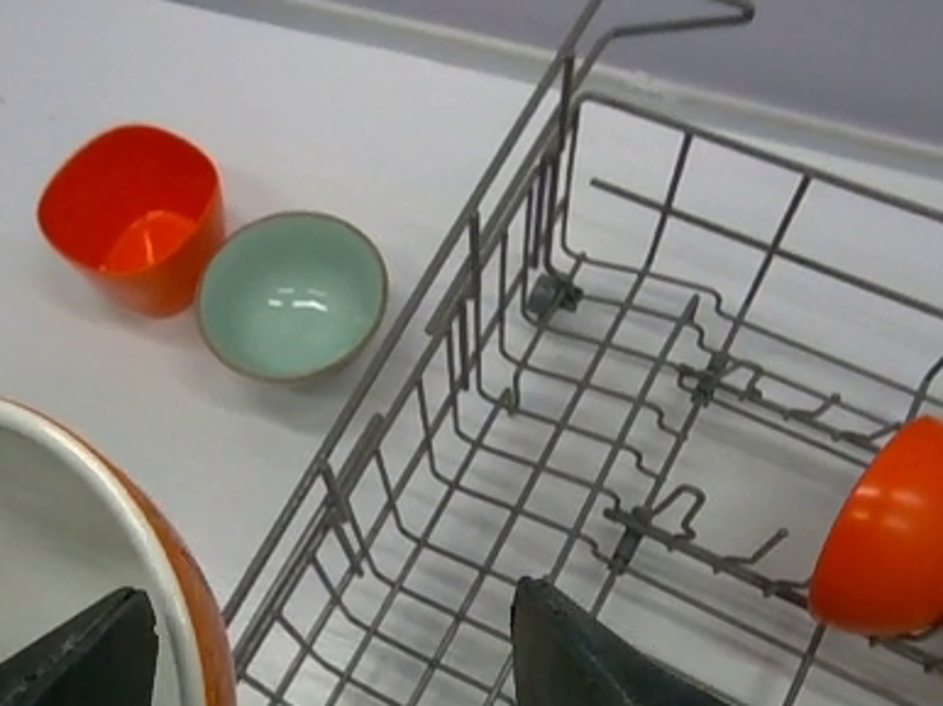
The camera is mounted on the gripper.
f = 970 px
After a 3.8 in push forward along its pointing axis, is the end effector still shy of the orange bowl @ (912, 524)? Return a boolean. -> True
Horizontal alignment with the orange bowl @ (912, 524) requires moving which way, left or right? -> Going by the photo, right.
